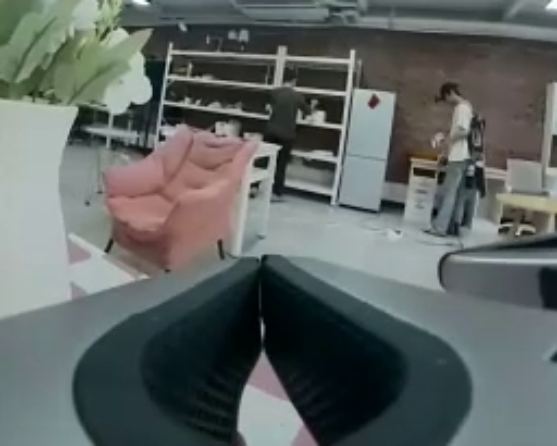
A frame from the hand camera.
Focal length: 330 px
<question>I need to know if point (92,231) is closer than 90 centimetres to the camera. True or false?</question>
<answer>false</answer>
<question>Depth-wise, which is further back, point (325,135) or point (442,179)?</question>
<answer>point (325,135)</answer>
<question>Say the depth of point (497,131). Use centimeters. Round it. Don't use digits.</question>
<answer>three hundred ninety-four centimetres</answer>
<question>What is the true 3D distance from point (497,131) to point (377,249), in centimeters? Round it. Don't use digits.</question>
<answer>two hundred sixty-three centimetres</answer>
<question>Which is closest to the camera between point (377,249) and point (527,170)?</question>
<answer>point (377,249)</answer>
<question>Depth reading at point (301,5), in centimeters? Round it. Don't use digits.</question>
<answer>three hundred eighty-four centimetres</answer>
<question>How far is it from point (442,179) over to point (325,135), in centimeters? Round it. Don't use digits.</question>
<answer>one hundred sixty-five centimetres</answer>
